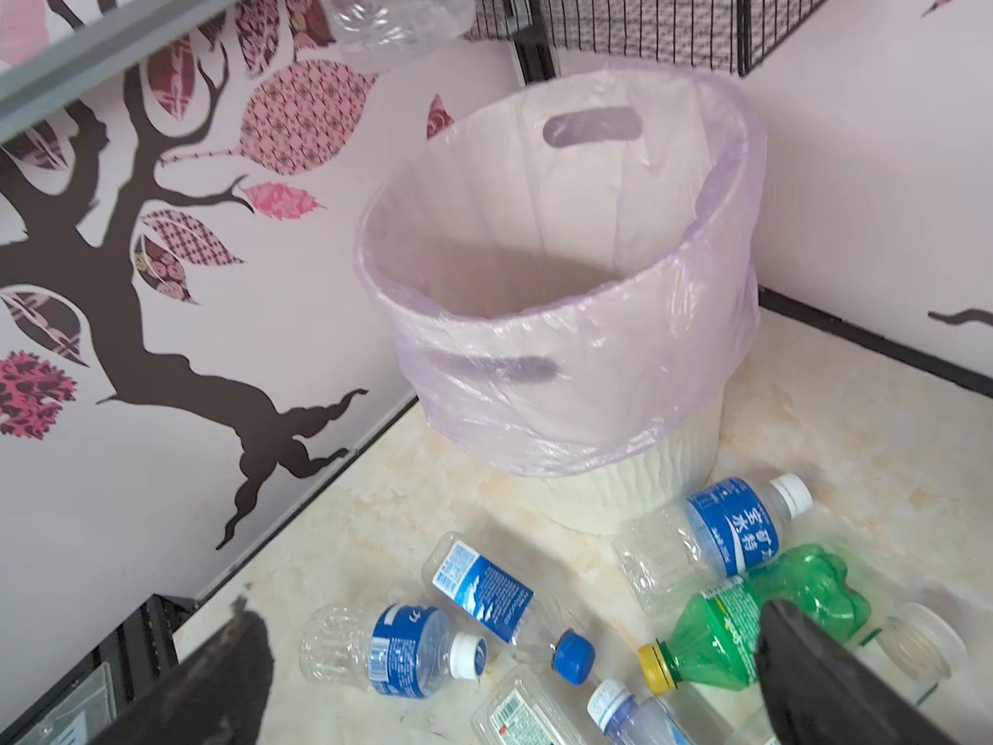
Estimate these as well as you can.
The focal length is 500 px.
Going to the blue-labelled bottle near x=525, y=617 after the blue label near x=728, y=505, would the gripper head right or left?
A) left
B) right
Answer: A) left
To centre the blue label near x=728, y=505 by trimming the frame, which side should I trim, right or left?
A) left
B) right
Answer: A) left
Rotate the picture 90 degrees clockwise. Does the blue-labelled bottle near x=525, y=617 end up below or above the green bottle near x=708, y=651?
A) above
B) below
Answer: A) above
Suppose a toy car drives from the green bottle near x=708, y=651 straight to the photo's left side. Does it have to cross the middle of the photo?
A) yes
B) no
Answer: A) yes
